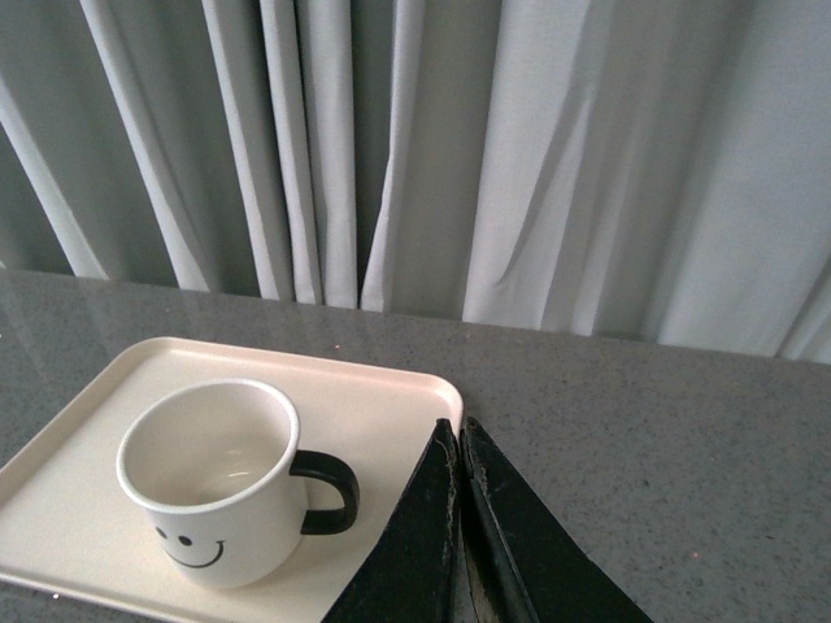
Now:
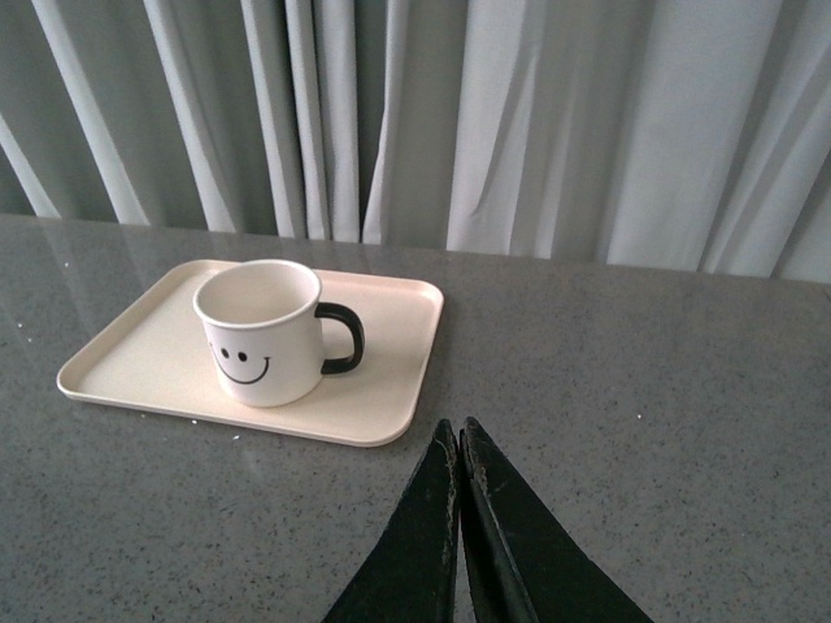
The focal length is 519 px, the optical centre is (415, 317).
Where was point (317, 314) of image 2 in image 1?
[294, 472]
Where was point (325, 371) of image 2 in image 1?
[306, 531]
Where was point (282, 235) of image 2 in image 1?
[264, 297]
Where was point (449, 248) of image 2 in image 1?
[467, 319]
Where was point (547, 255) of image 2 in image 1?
[587, 330]
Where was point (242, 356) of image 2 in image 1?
[185, 541]
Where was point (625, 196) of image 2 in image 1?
[690, 267]
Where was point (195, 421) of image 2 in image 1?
[125, 613]
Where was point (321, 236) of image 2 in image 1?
[311, 300]
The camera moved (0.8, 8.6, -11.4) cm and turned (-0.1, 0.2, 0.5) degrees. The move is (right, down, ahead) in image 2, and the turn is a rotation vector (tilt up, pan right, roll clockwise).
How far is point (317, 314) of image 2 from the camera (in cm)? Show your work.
Match in image 1: (294, 472)
Lens distortion: small
Without the rotation = (294, 472) rotated by (0.1, -0.2, -0.5) degrees = (294, 472)
Shift in y = 472 - 314 = 158 px
Pixels from centre = 472 - 317 = 155 px
Depth = (focal length × move down - pixels from centre × move ahead) / shift = (519 × 8.6 - 155 × (-11.4)) / 158 = (4463.4 - (-1767)) / 158 = 6230.4 / 158 = 39.4 cm
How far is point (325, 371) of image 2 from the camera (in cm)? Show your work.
Match in image 1: (306, 531)
Lens distortion: small
Without the rotation = (306, 531) rotated by (0.1, -0.2, -0.5) degrees = (306, 531)
Shift in y = 531 - 371 = 160 px
Pixels from centre = 531 - 317 = 214 px
Depth = (focal length × move down - pixels from centre × move ahead) / shift = (519 × 8.6 - 214 × (-11.4)) / 160 = (4463.4 - (-2439.6)) / 160 = 6903 / 160 = 43.1 cm
